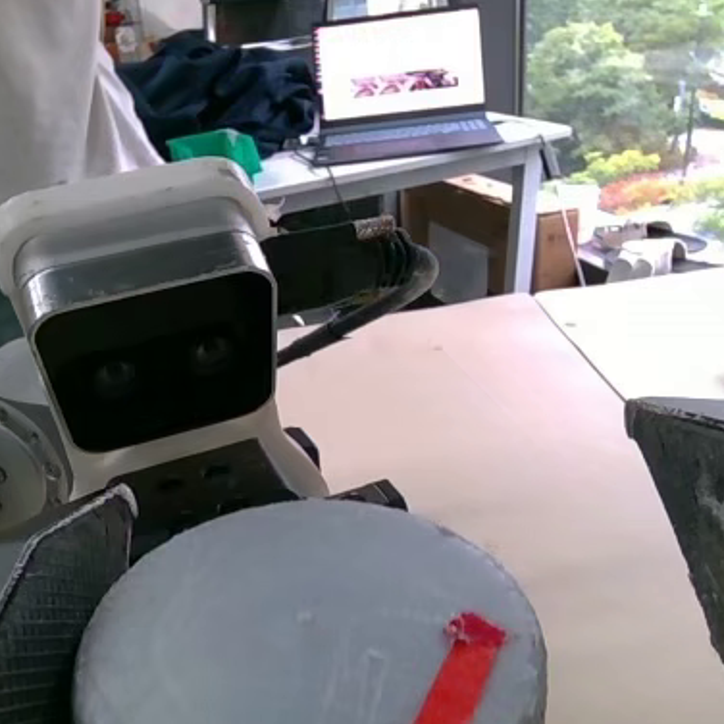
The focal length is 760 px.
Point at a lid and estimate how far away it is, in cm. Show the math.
Pixel: (310, 655)
Opposite edges: (74, 701), (541, 634)
Size in pixels = √((541 - 74)² + (701 - 634)²) = 472 px
Actual size ≈ 4.5 cm
Distance from the camera = focal length · actual size / size in pixels = 760 · 4.5 / 472 = 7.2 cm
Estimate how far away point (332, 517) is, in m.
0.090
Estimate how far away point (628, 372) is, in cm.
52.3
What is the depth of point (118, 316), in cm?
11.8
